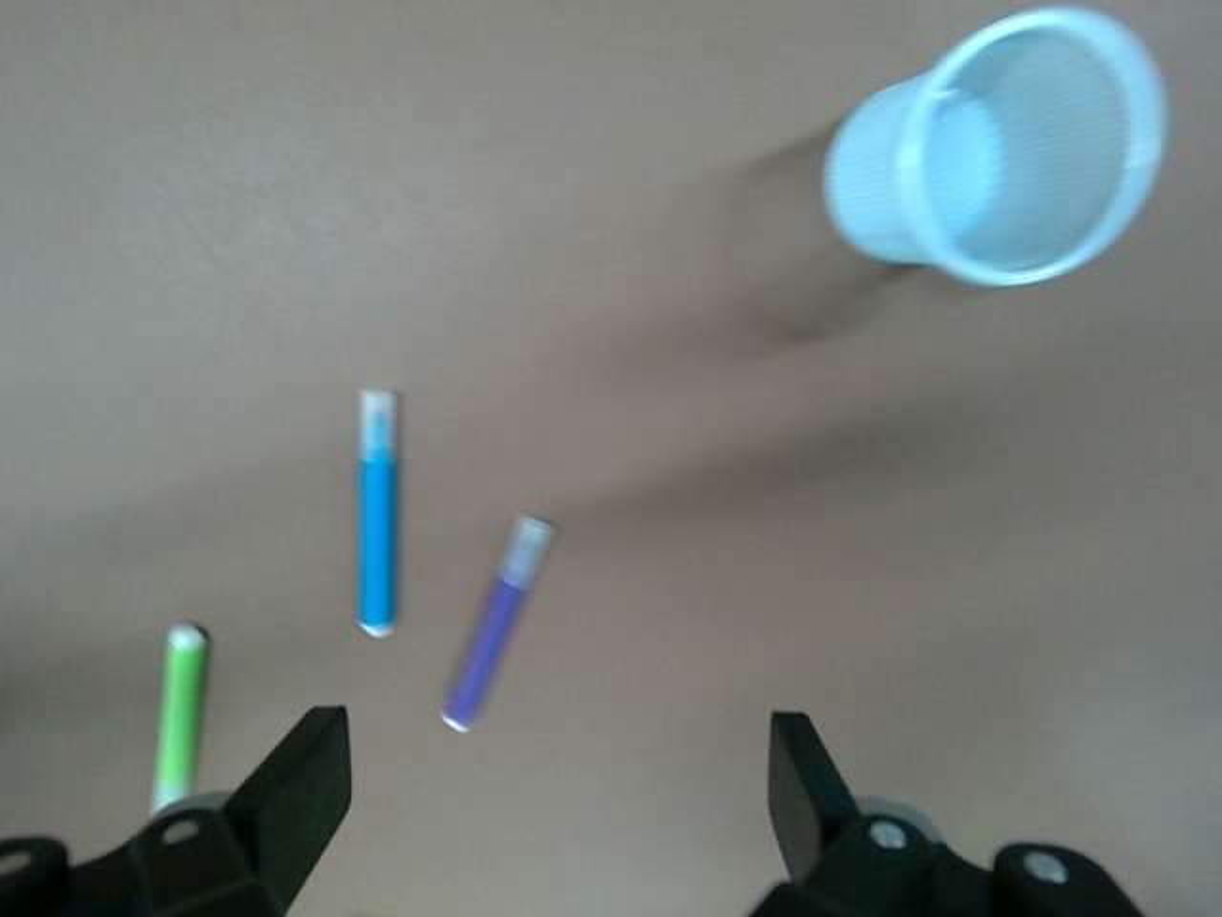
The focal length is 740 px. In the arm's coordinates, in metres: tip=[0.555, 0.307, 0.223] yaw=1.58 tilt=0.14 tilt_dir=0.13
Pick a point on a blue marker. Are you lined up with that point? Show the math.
Blue marker: at (531, 533)
Spot straight below the gripper: (582, 463)
Error right in the image: about -0.027 m
Error up in the image: about -0.037 m
Image right, in the arm's axes = (cos(yaw), sin(yaw)) = (cos(1.58), sin(1.58)) = (-0.009, 1.000)
Image up, in the arm's axes = (-sin(yaw), cos(yaw)) = (-1.000, -0.009)
Move = error right * image right + error up * image up = -0.027 * (-0.009, 1.000) + (-0.037) * (-1.000, -0.009) = (0.037, -0.027) m
New position = tip + move = (0.555, 0.307) + (0.037, -0.027) = (0.592, 0.280) m
Length of the move = sqrt(0.037^2 + (-0.027)^2) = 0.046 m
Lined up (within 0.02 m)? 0.046 >= 0.02, so no
